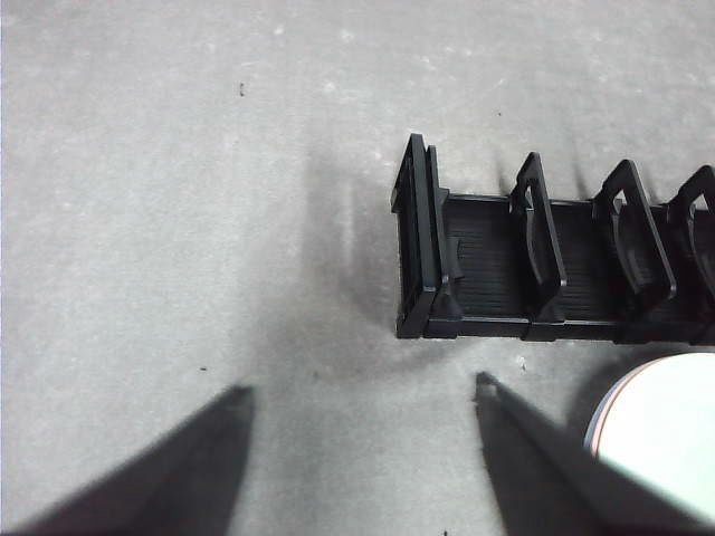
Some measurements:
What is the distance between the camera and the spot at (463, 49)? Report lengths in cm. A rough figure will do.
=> Roughly 51 cm
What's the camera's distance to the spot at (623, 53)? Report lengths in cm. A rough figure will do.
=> Roughly 54 cm
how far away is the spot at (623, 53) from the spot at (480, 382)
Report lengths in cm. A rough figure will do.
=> Roughly 41 cm
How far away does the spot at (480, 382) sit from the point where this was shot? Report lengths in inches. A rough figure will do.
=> Roughly 14 in
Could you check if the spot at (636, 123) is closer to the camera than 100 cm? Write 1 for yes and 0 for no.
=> 1
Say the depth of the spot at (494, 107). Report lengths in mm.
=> Roughly 478 mm
